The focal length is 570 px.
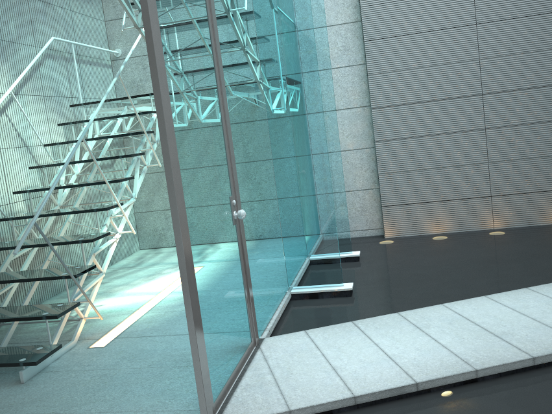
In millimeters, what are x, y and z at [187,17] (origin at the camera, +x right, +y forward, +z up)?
(-380, 2454, 819)

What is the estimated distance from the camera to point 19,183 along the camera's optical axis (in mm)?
4346

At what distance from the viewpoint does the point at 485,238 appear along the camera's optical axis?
5015mm

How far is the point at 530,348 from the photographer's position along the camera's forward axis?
2.57 metres

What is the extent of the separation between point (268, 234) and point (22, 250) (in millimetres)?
1778

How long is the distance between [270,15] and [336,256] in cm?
166

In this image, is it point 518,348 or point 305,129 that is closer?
point 518,348

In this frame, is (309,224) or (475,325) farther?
(309,224)

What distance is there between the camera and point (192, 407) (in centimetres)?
242

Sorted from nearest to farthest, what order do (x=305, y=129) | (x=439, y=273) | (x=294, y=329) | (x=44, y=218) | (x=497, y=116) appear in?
(x=294, y=329)
(x=305, y=129)
(x=439, y=273)
(x=44, y=218)
(x=497, y=116)

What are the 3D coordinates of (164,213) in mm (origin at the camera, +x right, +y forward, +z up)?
(-1181, 6093, -68)

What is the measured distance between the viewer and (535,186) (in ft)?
17.0

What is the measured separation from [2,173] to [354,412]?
123 inches

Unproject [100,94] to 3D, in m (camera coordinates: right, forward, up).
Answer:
(-1.74, 5.67, 1.12)

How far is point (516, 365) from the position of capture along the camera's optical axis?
2469 millimetres

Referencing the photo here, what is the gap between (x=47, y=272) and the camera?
347 centimetres

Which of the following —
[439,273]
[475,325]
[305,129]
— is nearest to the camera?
[475,325]

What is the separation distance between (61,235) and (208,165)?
1814mm

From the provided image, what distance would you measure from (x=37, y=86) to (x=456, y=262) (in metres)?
3.61

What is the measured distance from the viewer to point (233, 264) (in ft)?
9.09

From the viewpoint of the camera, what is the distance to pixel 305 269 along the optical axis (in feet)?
12.9

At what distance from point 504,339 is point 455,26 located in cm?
331

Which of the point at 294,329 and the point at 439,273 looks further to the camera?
the point at 439,273
